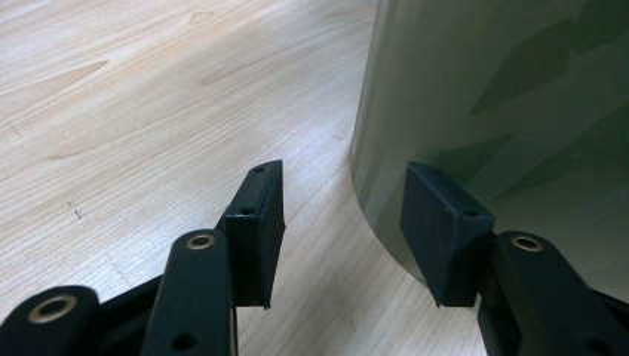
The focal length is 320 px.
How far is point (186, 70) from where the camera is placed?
21.0 centimetres

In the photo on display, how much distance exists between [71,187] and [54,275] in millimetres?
44

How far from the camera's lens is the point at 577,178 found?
0.08 metres

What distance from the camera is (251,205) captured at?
0.08 metres

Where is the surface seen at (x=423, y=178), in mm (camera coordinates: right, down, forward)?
(31, 0, 92)

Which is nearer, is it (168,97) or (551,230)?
(551,230)

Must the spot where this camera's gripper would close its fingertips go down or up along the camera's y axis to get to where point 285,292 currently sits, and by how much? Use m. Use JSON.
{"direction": "down", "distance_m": 0.045}

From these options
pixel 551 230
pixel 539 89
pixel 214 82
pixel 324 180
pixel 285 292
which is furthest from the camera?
pixel 214 82

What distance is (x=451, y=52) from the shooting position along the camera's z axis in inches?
3.04

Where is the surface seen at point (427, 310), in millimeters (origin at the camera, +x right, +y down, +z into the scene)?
(53, 62, 151)

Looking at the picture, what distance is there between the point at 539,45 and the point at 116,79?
0.22 meters

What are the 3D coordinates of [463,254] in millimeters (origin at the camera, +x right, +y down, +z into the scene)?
(35, 18, 74)

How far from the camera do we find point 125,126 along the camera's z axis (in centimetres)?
18.4

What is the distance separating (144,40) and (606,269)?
267 millimetres

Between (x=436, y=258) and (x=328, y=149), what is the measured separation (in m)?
0.12

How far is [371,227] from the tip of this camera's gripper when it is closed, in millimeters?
60

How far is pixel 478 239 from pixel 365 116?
0.08m

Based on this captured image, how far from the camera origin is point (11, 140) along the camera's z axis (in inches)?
6.82

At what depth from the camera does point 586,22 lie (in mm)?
58

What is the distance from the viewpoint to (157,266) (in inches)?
5.83

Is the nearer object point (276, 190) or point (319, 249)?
point (276, 190)

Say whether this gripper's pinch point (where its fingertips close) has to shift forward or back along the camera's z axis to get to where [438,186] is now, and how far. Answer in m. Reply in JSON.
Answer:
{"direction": "back", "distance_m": 0.026}

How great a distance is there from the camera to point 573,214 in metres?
0.08

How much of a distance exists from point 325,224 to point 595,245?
0.11 metres

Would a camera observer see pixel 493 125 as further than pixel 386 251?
No

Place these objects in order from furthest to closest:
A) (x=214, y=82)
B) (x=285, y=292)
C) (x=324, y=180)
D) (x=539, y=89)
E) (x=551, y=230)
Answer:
(x=214, y=82) > (x=324, y=180) > (x=285, y=292) > (x=551, y=230) > (x=539, y=89)

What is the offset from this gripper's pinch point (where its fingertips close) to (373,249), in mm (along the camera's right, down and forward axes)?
(20, 29, 49)
